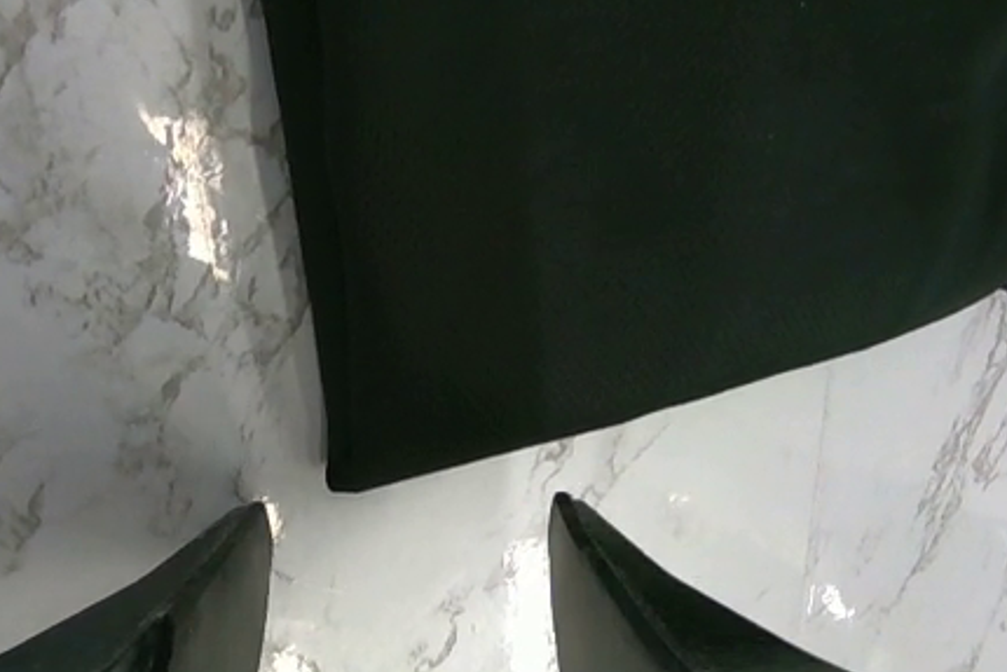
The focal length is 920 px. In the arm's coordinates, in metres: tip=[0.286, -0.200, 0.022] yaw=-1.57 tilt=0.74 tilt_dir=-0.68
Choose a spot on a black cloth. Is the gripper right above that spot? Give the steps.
Black cloth: at (663, 125)
Going straight down, the gripper lands at: (369, 499)
Error right in the picture ≈ 0.046 m
Error up in the picture ≈ 0.061 m
Picture right, in the arm's axes = (cos(yaw), sin(yaw)) = (cos(-1.57), sin(-1.57)) = (0.001, -1.000)
Picture up, in the arm's axes = (-sin(yaw), cos(yaw)) = (1.000, 0.001)
Move = error right × picture right + error up × picture up = 0.046 × (0.001, -1.000) + 0.061 × (1.000, 0.001) = (0.061, -0.046) m
Target = tip + move = (0.286, -0.200) + (0.061, -0.046) = (0.347, -0.246) m
Distance to move = √(0.061² + (-0.046)²) = 0.076 m
Lined up (within 0.02 m)? 0.076 ≥ 0.02, so no
